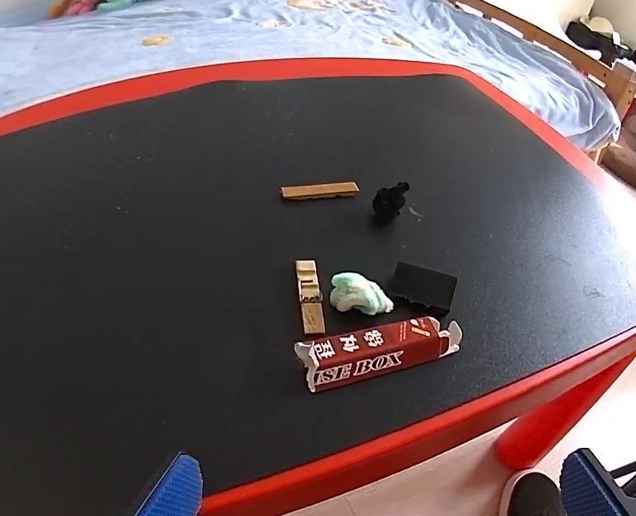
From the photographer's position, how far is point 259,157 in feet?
1.260

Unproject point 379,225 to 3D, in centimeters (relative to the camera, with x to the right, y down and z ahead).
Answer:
(4.5, -2.4, 33.0)

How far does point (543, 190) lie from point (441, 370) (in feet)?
0.856

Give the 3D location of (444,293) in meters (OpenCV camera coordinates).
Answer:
(0.079, 0.022, 0.271)

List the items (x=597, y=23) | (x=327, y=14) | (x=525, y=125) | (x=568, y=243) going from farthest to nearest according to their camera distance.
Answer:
(x=597, y=23)
(x=327, y=14)
(x=525, y=125)
(x=568, y=243)

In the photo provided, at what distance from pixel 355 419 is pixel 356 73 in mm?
478

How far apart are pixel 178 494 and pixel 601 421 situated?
91.4cm

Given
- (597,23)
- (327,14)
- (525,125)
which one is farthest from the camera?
(597,23)

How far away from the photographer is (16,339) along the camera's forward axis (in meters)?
0.232

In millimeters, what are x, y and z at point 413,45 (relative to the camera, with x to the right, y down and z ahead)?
(199, -501, 937)

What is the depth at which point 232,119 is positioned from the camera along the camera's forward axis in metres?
0.433

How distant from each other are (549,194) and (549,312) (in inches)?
6.66

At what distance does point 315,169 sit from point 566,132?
71.9 cm

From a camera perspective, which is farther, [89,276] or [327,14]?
[327,14]

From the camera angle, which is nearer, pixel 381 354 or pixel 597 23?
pixel 381 354

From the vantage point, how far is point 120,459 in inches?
7.43

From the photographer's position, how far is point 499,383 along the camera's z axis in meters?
0.237

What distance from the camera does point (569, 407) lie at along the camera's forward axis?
0.520 metres

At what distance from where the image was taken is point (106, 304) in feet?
0.843

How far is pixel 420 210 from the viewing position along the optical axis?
0.350 m

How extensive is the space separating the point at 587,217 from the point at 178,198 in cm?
37.1

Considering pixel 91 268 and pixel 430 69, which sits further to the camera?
pixel 430 69

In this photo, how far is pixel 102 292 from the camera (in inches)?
10.36
